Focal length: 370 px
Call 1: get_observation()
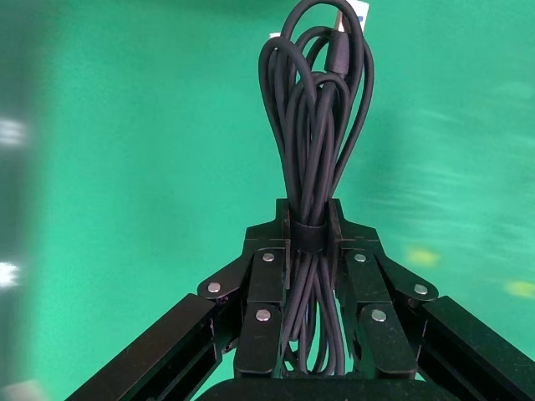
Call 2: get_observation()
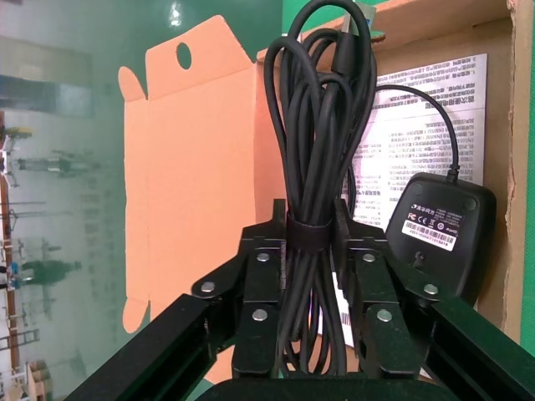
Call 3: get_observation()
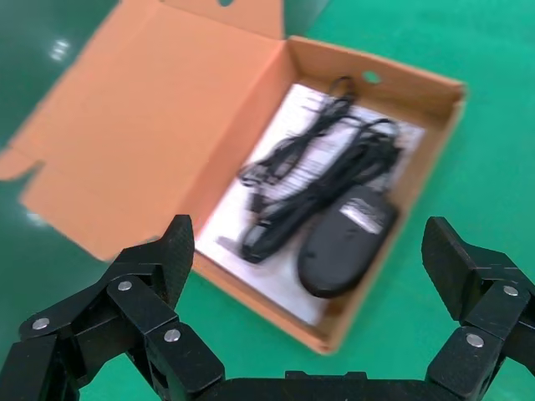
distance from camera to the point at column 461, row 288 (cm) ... 12
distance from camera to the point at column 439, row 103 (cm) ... 30
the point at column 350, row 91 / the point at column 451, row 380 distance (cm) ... 32
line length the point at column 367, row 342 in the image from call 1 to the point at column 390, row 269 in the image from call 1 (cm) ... 4
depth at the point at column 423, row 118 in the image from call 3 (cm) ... 32
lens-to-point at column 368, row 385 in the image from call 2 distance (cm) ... 7
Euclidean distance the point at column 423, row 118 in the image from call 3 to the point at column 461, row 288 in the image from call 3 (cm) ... 24
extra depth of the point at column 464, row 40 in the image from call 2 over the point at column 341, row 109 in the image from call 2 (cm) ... 7
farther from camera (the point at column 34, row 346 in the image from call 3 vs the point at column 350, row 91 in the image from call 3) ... point at column 350, row 91 in the image from call 3
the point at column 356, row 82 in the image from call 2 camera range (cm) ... 14
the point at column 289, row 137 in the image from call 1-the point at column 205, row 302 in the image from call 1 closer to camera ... point at column 205, row 302 in the image from call 1
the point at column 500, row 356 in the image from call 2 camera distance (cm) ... 8
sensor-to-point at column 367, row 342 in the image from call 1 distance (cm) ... 8
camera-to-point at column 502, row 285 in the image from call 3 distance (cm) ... 10
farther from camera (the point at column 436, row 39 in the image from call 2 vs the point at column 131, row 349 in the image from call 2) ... point at column 436, row 39 in the image from call 2
